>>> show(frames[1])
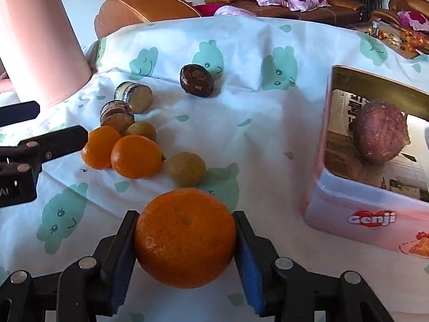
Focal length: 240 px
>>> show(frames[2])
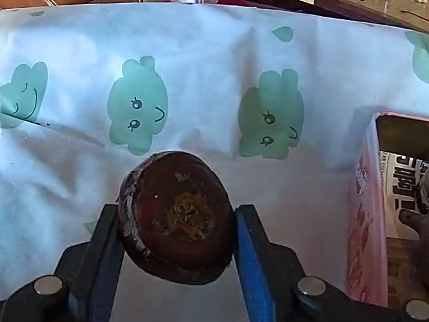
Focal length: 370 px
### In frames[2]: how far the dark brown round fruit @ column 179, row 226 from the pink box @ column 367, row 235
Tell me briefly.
They're about 0.087 m apart.

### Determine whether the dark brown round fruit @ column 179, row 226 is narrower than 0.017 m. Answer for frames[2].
Nope

